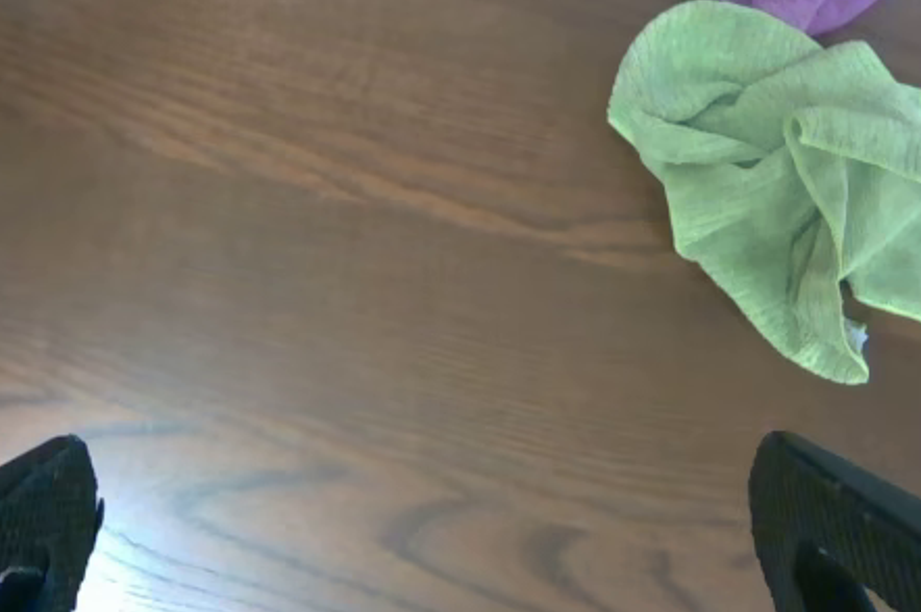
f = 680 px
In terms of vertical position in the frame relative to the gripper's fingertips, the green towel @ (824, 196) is further up.
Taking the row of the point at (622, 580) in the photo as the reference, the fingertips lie above it.
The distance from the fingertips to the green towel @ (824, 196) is 43.3 cm.
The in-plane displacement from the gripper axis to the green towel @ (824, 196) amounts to 26.2 cm right and 8.4 cm down.
